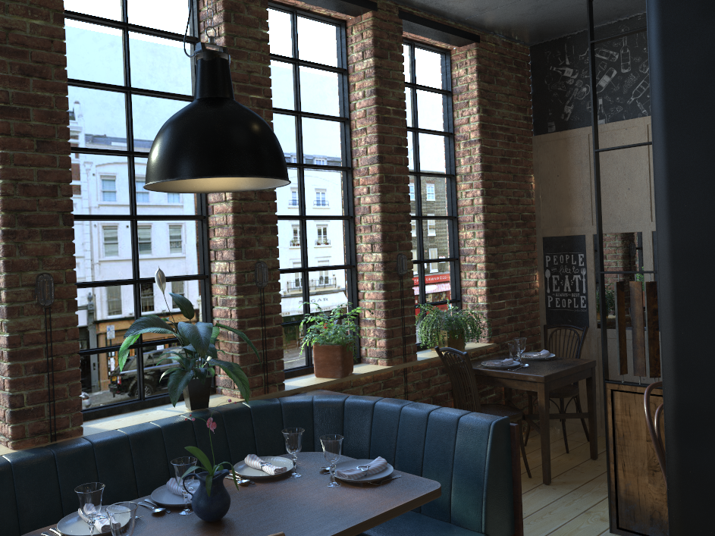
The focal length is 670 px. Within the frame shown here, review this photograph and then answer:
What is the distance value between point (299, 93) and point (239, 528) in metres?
2.87

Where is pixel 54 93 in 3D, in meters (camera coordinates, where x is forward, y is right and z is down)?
(2.90, -1.37, -0.79)

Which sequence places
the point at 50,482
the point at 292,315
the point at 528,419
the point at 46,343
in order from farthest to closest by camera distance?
the point at 528,419 → the point at 292,315 → the point at 46,343 → the point at 50,482

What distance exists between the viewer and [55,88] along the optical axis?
2.91 m

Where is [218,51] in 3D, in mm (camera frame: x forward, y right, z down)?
(2311, -490, -762)

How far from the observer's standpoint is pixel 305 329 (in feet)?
14.4

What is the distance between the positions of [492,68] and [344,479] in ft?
12.8

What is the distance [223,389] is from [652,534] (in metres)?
2.40

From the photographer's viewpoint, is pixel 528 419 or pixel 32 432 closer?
pixel 32 432

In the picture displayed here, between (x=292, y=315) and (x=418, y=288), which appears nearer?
(x=292, y=315)

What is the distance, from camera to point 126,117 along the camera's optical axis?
3.47 metres

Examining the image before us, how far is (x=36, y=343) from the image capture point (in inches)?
112

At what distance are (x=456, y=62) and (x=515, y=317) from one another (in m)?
2.15

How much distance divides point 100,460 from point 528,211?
164 inches

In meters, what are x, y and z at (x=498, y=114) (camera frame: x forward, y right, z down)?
(5.55, 1.15, -1.25)

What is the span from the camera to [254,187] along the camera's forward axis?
261 centimetres

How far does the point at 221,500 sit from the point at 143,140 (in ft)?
6.70

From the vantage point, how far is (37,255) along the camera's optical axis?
2851 millimetres

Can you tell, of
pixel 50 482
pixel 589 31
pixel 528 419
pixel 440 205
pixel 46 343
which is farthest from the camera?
pixel 440 205

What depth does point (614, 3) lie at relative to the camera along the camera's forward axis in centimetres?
502

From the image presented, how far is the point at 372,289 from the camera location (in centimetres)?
459

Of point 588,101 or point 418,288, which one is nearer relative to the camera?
point 418,288

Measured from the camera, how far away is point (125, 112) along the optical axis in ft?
11.4
